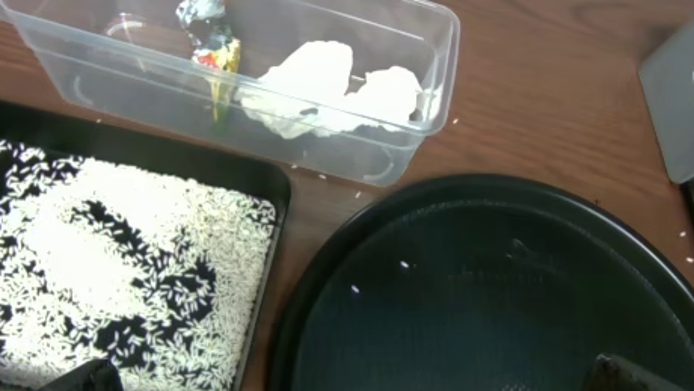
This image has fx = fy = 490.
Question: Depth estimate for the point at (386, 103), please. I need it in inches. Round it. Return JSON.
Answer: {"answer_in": 16}

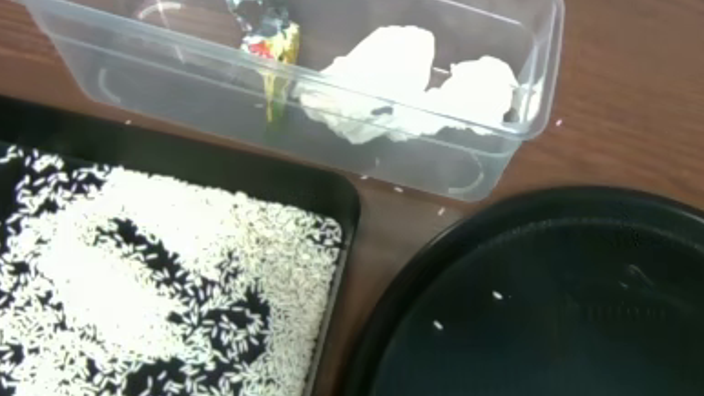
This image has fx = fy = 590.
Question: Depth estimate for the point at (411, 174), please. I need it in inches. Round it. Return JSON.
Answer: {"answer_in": 16}

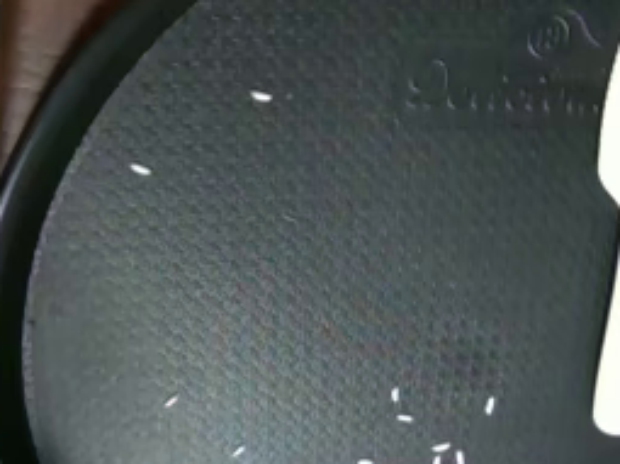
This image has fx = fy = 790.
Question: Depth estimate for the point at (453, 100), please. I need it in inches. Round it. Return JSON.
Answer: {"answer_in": 11}

